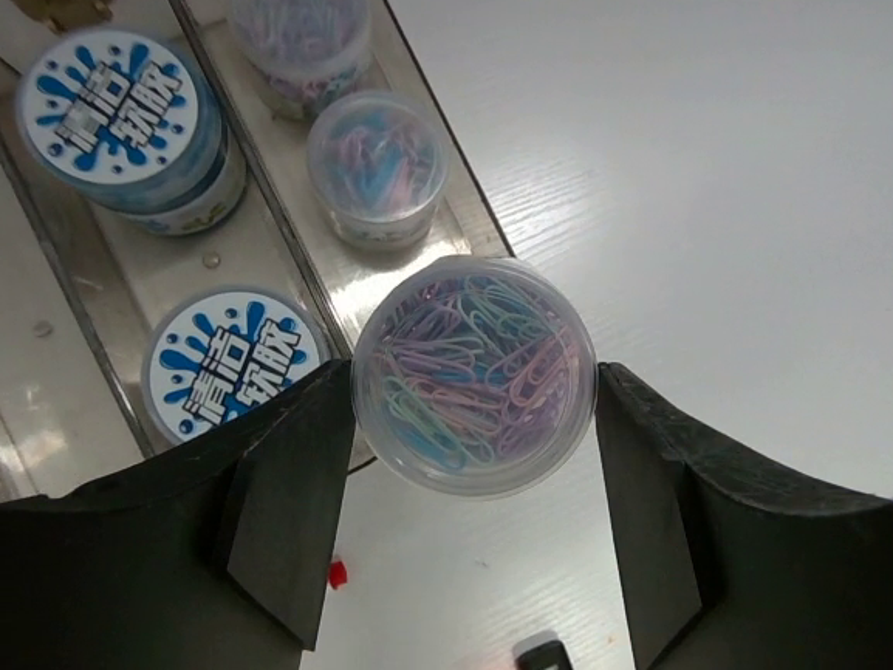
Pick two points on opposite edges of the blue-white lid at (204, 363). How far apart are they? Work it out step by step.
True span ≈ 6.0 cm
Edges: (144, 397), (301, 309)
Span in the image = √((301 − 144)² + (397 − 309)²) = 180 px
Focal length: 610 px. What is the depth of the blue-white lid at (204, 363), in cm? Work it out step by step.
Depth = focal length × true span / span in the image = 610 × 6.0 / 180 = 20.3 cm
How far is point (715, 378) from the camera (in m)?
0.324
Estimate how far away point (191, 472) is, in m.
0.081
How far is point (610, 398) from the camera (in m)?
0.130
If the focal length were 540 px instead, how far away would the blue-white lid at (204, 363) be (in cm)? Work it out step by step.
Depth = focal length × true span / span in the image = 540 × 6.0 / 180 = 18.0 cm
